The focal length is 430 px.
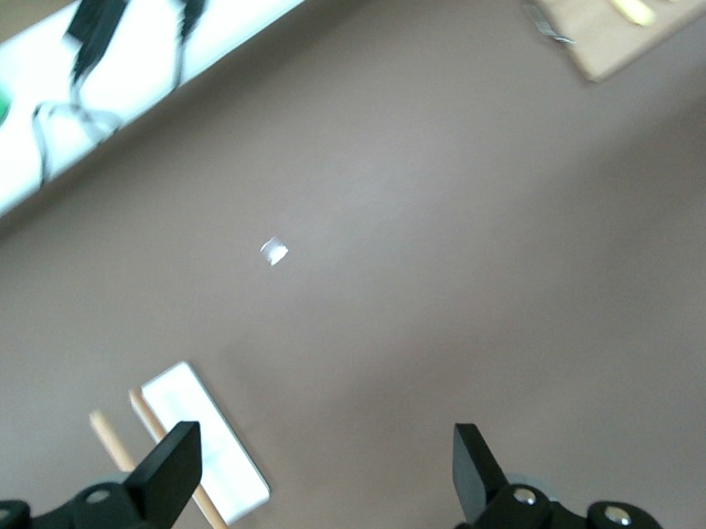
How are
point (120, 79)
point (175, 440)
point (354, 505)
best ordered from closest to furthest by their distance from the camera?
point (175, 440) < point (120, 79) < point (354, 505)

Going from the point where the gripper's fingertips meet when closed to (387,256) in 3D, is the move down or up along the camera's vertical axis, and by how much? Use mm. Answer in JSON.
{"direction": "up", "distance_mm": 81}

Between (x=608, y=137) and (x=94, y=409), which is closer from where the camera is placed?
(x=608, y=137)

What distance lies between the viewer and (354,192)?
0.624m

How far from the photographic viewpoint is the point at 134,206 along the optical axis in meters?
0.645

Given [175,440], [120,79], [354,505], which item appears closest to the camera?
[175,440]

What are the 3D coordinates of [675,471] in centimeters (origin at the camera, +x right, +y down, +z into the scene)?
(45.7, 28.9, 60.7)

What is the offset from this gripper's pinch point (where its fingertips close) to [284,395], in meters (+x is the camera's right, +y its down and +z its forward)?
(-0.098, 0.126, 0.474)

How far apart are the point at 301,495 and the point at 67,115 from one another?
25.55 inches

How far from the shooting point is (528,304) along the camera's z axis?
0.613m

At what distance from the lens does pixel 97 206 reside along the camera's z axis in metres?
0.648

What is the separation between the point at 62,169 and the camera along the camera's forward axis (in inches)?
25.39

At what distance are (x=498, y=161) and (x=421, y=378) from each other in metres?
0.333

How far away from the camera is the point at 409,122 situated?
0.617 meters

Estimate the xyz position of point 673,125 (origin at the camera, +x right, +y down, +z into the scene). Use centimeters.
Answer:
(44.5, -20.3, 59.4)

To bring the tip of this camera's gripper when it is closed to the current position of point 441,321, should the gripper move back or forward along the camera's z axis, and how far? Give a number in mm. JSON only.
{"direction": "forward", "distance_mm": 457}

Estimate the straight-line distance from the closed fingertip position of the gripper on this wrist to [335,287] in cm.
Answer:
46.7

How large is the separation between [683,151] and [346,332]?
0.540 meters

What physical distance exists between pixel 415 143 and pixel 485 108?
0.112 m

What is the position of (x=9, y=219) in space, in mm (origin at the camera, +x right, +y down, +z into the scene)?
(-539, -77, 658)

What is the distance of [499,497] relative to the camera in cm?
10.6

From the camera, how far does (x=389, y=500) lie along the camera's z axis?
0.634 m

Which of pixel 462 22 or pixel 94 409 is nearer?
pixel 462 22

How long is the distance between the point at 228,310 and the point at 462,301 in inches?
13.62

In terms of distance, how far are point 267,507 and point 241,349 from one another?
0.802 feet

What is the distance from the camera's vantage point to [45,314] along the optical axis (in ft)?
2.161
